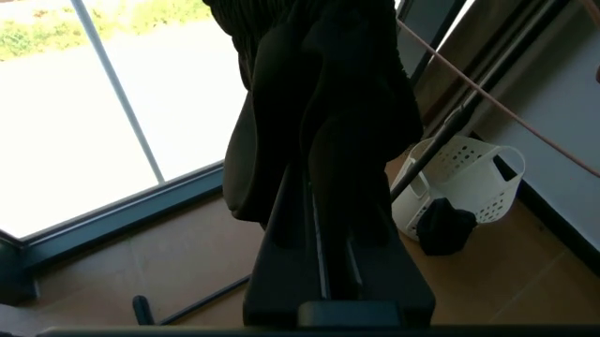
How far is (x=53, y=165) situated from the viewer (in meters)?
0.938

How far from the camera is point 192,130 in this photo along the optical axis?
114.9 centimetres

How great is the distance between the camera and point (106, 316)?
0.986 metres

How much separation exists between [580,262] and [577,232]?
6.83 inches

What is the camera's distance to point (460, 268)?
1297 millimetres

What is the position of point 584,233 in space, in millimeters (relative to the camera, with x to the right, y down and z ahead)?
(1278, 279, 1342)

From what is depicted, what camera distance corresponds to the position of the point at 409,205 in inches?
45.84

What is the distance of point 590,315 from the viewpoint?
1277 mm

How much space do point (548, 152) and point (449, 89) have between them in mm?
548

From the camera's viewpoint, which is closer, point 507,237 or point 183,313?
point 183,313

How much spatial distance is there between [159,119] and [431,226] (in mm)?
997

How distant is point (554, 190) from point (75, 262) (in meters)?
1.985

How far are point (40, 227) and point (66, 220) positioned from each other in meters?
0.077

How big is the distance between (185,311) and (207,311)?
74mm

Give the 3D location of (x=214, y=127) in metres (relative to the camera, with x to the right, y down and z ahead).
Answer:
(-0.325, -0.168, 1.197)

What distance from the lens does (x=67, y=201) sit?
106.7cm

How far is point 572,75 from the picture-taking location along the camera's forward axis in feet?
3.798

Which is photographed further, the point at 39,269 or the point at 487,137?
the point at 487,137

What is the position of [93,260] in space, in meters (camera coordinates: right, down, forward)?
(-0.722, 0.319, 1.073)

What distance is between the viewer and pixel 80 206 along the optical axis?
111.5cm
